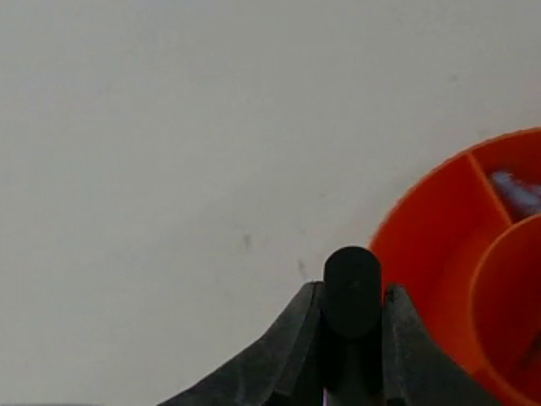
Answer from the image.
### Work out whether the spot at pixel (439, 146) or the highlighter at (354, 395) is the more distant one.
The spot at pixel (439, 146), I'd say.

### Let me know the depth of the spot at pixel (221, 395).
The camera is 8.5 centimetres from the spot at pixel (221, 395).

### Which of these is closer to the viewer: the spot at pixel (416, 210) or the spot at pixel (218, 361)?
Should be the spot at pixel (416, 210).

